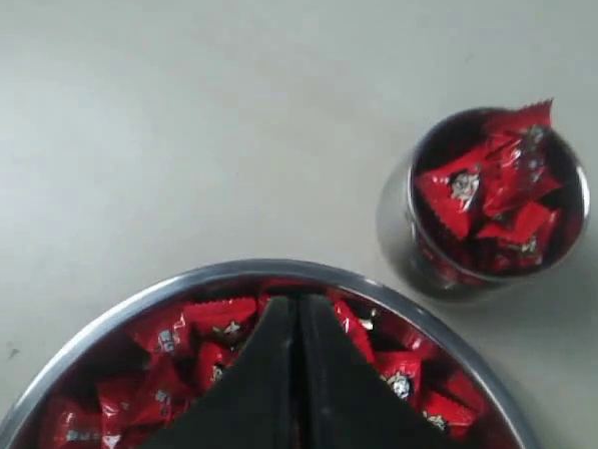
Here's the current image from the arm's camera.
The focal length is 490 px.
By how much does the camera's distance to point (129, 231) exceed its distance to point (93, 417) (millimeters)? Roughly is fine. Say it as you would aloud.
forty-one millimetres
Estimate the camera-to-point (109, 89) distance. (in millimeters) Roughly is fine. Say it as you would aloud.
two hundred seventy-seven millimetres
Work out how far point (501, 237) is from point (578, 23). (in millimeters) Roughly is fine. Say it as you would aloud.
one hundred eighty-one millimetres
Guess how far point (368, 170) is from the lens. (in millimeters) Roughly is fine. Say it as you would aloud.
two hundred sixty-four millimetres
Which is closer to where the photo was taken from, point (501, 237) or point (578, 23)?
point (501, 237)
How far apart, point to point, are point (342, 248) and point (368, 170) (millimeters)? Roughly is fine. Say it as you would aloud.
forty-four millimetres
